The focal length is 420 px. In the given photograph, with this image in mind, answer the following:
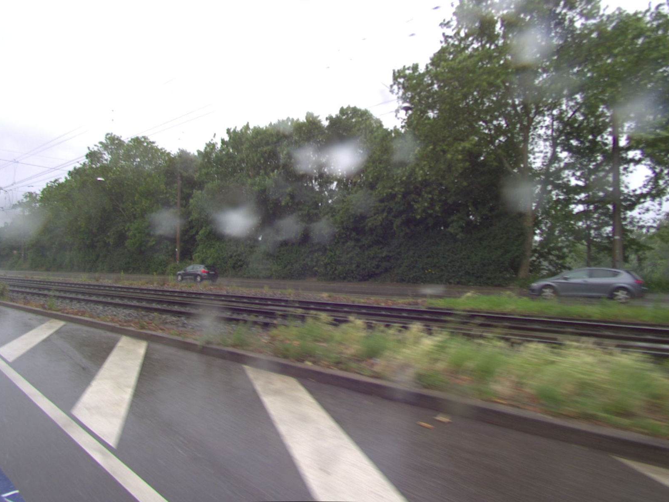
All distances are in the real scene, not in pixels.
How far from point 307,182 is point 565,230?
24.1 m

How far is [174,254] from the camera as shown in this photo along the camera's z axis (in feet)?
156

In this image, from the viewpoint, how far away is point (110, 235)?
52.5 m

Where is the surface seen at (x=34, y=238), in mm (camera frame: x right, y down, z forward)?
(-52967, -2091, 70353)

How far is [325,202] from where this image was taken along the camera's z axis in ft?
113

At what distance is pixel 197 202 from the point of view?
41.6 m

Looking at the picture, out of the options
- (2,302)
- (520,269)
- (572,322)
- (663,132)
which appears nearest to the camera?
(572,322)

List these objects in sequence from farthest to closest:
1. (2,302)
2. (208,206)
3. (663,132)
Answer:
(208,206) → (663,132) → (2,302)

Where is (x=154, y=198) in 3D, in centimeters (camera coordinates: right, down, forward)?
(-2238, -631, 5029)

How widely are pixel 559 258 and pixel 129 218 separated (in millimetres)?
52499

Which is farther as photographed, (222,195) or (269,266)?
(222,195)

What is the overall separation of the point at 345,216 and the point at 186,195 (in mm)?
26573

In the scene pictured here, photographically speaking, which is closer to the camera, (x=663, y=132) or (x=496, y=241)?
(x=663, y=132)

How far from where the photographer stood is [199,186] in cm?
5124

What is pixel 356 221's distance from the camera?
31035 mm

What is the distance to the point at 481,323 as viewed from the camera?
10585 millimetres

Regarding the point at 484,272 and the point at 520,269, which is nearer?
the point at 484,272

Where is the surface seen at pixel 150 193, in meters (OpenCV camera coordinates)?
(-22.17, -6.79, 48.97)

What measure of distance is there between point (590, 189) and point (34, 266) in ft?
265

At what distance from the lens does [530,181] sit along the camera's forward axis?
25.0m

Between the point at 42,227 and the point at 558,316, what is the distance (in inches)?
2946

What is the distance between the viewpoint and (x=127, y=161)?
166 ft

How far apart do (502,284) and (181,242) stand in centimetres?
3545
